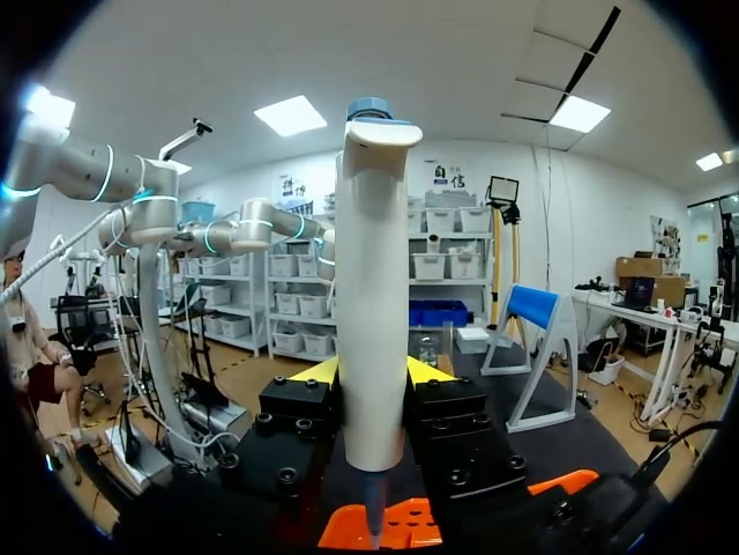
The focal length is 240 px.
Can you tell me whether the point at (443, 91) or the point at (439, 170) is closer to the camera? the point at (443, 91)
How far off is the point at (456, 226) from whoever took this picture? Roughly is fine. 2.2 m
How far does the point at (494, 362) lie from the point of view of this shot? Roughly is fine. 0.7 m
Distance from the point at (494, 362) to the point at (491, 84)? Roughly is fine. 2.2 m
The point at (491, 84) and the point at (577, 308): which of them is farther from the lens? the point at (577, 308)
